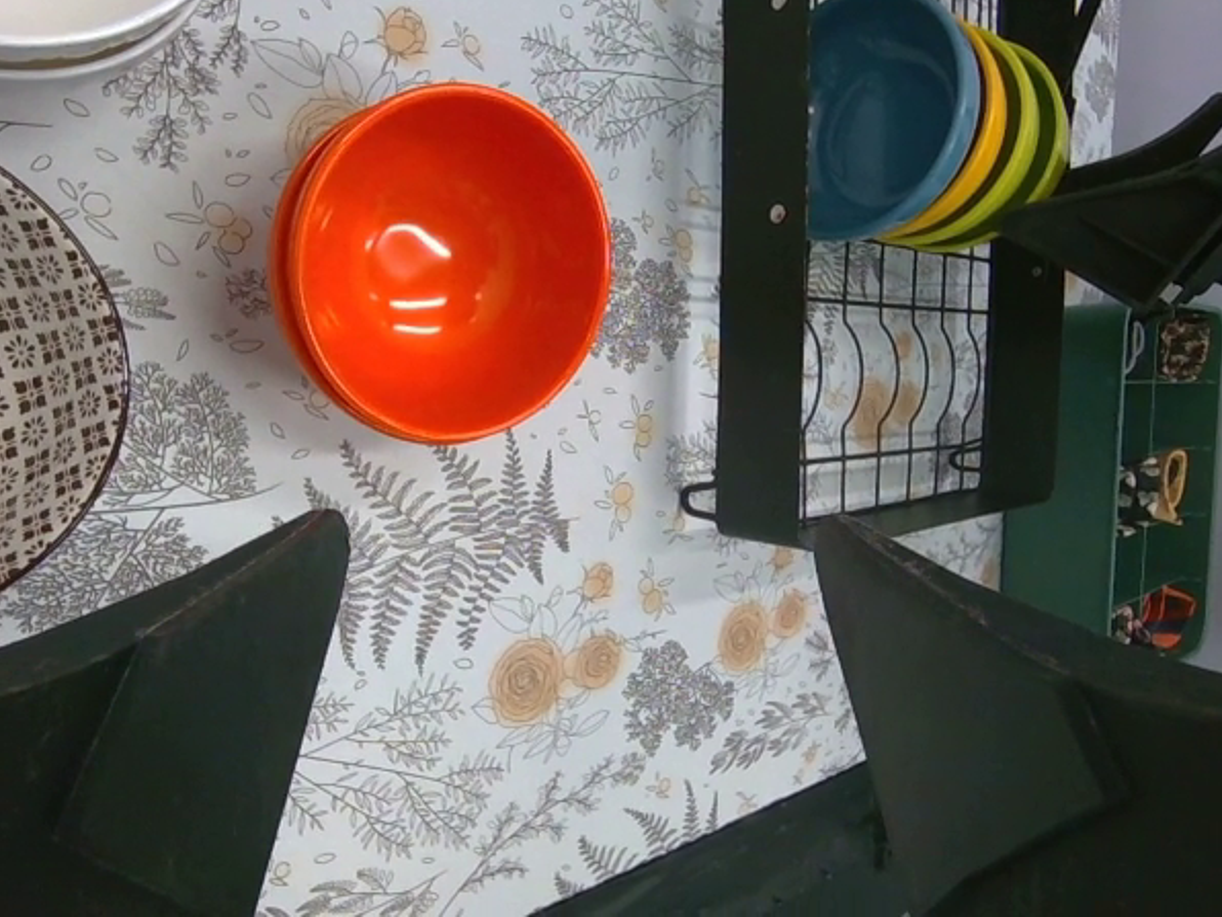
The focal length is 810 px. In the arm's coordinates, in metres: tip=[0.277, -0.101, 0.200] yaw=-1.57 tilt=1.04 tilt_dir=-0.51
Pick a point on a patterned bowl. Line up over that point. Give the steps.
Patterned bowl: at (35, 333)
Where the gripper would land: (265, 471)
Gap right in the image ≈ -0.073 m
Gap up in the image ≈ 0.042 m
Image right, in the arm's axes = (cos(yaw), sin(yaw)) = (cos(-1.57), sin(-1.57)) = (0.001, -1.000)
Image up, in the arm's axes = (-sin(yaw), cos(yaw)) = (1.000, 0.001)
Move = gap right × image right + gap up × image up = -0.073 × (0.001, -1.000) + 0.042 × (1.000, 0.001) = (0.042, 0.073) m
Goal = tip + move = (0.277, -0.101) + (0.042, 0.073) = (0.319, -0.028) m
Length of the move = √(0.042² + 0.073²) = 0.084 m
Lined up already (within 0.02 m)? 0.084 ≥ 0.02, so no
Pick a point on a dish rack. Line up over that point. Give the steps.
Dish rack: at (886, 392)
Where the gripper would land: (265, 471)
Gap right in the image ≈ 0.392 m
Gap up in the image ≈ 0.035 m
Image right, in the arm's axes = (cos(yaw), sin(yaw)) = (cos(-1.57), sin(-1.57)) = (0.001, -1.000)
Image up, in the arm's axes = (-sin(yaw), cos(yaw)) = (1.000, 0.001)
Move = gap right × image right + gap up × image up = 0.392 × (0.001, -1.000) + 0.035 × (1.000, 0.001) = (0.035, -0.392) m
Goal = tip + move = (0.277, -0.101) + (0.035, -0.392) = (0.312, -0.493) m
Length of the move = √(0.035² + (-0.392)²) = 0.394 m
Lined up already (within 0.02 m)? 0.394 ≥ 0.02, so no
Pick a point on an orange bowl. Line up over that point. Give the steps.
Orange bowl: at (450, 249)
Where the gripper would land: (265, 471)
Gap right in the image ≈ 0.050 m
Gap up in the image ≈ 0.079 m
Image right, in the arm's axes = (cos(yaw), sin(yaw)) = (cos(-1.57), sin(-1.57)) = (0.001, -1.000)
Image up, in the arm's axes = (-sin(yaw), cos(yaw)) = (1.000, 0.001)
Move = gap right × image right + gap up × image up = 0.050 × (0.001, -1.000) + 0.079 × (1.000, 0.001) = (0.079, -0.050) m
Goal = tip + move = (0.277, -0.101) + (0.079, -0.050) = (0.356, -0.151) m
Length of the move = √(0.079² + (-0.050)²) = 0.093 m
Lined up already (within 0.02 m)? 0.093 ≥ 0.02, so no
